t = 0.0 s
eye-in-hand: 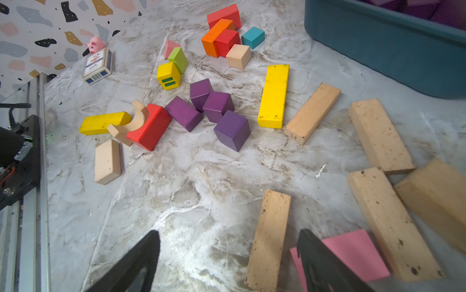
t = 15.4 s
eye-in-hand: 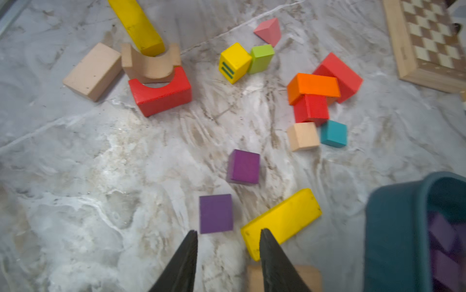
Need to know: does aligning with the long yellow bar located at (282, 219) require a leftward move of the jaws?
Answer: No
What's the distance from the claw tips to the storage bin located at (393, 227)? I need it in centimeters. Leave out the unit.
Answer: 18.7
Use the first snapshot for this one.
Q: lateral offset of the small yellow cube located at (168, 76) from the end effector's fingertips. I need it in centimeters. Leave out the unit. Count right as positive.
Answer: -10.4
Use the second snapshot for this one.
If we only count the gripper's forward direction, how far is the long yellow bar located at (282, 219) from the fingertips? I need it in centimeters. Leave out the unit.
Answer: 5.9
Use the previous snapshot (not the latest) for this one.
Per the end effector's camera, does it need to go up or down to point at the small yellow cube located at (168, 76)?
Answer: up
